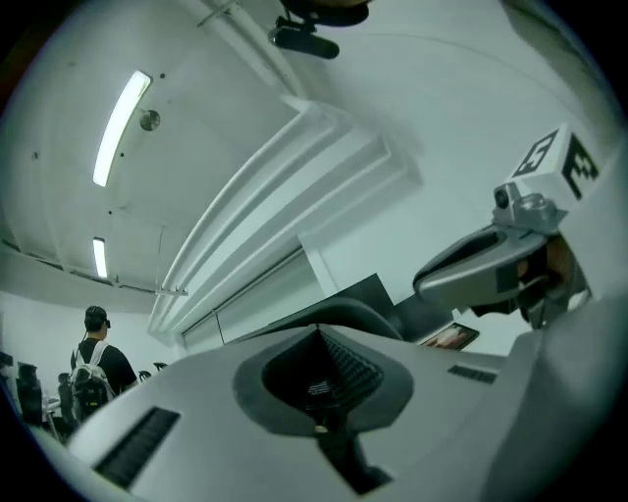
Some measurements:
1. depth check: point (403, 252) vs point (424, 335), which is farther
Point (403, 252).
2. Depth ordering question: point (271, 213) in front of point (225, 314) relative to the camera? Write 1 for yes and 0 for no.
1
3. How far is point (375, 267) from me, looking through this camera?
0.96 m.
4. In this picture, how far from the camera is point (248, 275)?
1.52 m.
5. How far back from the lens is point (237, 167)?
1.72 m.
